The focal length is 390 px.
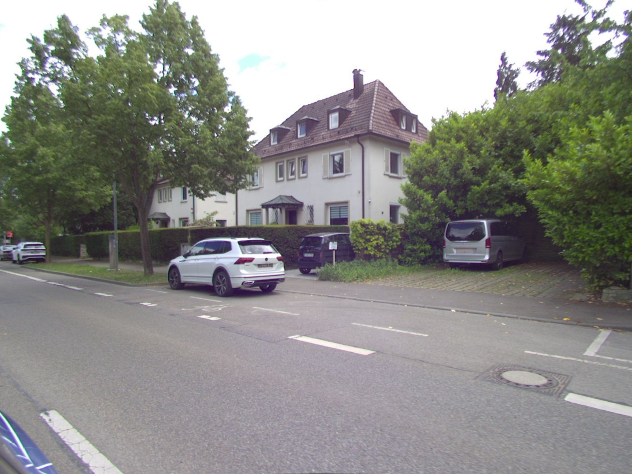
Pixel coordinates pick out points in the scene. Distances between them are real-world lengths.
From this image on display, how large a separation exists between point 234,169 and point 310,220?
829 centimetres

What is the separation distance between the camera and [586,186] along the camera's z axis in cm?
786

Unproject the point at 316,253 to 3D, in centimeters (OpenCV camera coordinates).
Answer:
(4, 59, 1464)

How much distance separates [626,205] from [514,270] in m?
6.98

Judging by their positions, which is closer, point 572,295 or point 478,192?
point 572,295

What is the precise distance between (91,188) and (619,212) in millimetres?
30428

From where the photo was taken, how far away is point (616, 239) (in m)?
7.74

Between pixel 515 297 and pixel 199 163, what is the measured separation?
1182 centimetres

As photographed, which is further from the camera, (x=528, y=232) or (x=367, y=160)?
(x=367, y=160)

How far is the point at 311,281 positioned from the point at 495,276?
6106 millimetres

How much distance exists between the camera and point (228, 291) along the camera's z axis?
11006 millimetres

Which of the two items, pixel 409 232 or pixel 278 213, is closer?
pixel 409 232

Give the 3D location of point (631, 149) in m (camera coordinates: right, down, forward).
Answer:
(5.76, -1.55, 7.05)

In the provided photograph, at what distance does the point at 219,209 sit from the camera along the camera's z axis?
1404 inches

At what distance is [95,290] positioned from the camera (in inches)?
522

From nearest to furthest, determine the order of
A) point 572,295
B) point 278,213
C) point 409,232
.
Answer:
point 572,295 < point 409,232 < point 278,213

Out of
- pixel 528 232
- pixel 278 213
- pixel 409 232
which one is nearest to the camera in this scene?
pixel 409 232

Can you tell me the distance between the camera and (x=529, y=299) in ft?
28.5

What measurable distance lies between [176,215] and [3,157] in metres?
13.2

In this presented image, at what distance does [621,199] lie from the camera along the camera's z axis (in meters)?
7.54

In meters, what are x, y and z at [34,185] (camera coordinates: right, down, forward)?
(-17.94, -3.20, 25.50)

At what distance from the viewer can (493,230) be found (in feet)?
45.5

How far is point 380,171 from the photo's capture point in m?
21.3
